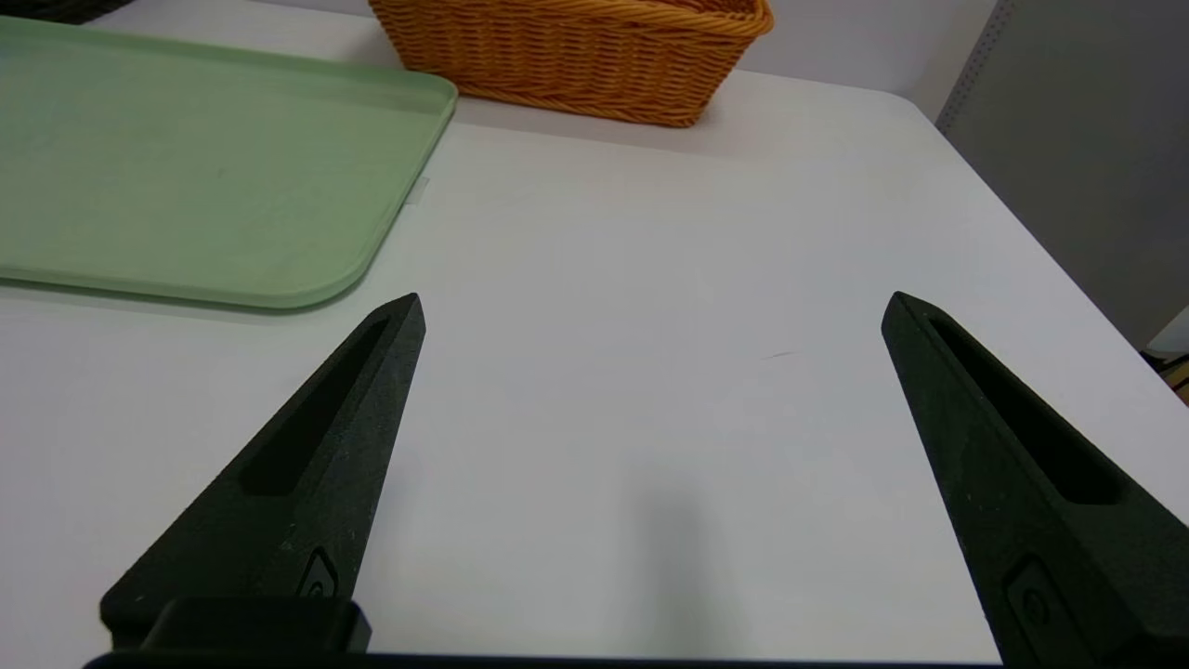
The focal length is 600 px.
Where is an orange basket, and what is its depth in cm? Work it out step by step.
Position in the image: (576, 46)
Opposite edges: (402, 64), (736, 64)
Apparent size = 736 − 402 = 334 px
Physical size ≈ 24.3 cm
Depth = focal length × physical size / apparent size = 600 × 24.3 / 334 = 43.7 cm
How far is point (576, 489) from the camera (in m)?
0.214
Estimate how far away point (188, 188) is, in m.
0.319
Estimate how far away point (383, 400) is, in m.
0.097
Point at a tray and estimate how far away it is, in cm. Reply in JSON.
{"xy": [185, 167], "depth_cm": 33.3}
